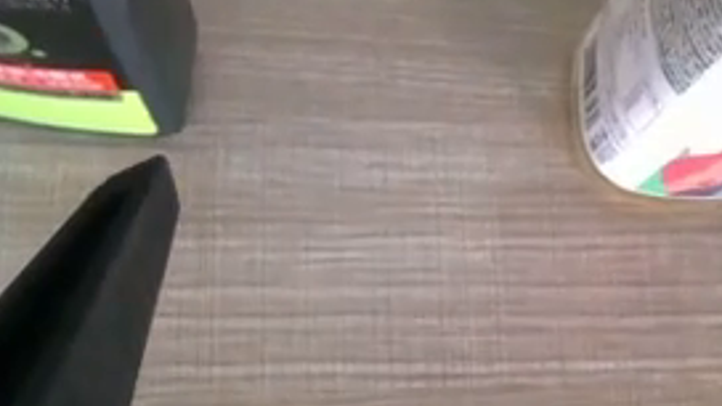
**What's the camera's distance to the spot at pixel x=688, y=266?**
~25.0 centimetres.

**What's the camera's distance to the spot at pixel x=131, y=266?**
~10.7 centimetres.

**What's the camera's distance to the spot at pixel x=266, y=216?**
~24.7 centimetres.

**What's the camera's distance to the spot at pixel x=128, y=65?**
~20.5 centimetres.

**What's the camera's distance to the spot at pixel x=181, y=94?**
~24.3 centimetres.

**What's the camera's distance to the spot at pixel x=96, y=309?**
~9.5 centimetres.

